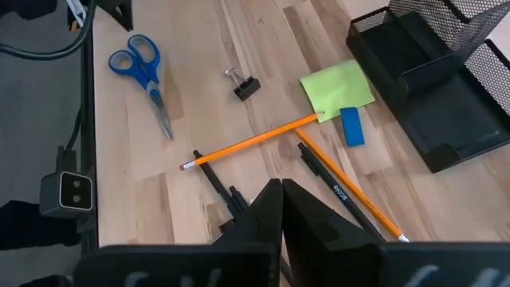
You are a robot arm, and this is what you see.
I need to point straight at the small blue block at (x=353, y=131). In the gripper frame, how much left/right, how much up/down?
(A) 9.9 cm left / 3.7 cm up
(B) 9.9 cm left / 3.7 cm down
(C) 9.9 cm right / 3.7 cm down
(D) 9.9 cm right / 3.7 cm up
C
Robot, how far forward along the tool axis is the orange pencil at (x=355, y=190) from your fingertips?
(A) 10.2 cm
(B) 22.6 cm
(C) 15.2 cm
C
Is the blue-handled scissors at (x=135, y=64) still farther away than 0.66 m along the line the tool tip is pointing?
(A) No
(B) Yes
A
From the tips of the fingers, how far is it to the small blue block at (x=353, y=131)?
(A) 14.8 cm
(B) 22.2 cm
B
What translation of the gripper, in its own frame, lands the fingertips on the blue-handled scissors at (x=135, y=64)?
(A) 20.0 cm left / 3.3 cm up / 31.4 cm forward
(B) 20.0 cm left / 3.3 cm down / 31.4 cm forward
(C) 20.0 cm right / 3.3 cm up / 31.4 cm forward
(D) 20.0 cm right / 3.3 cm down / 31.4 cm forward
A
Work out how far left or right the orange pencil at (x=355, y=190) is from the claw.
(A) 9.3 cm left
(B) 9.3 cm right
B
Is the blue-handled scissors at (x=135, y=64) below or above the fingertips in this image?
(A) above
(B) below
A
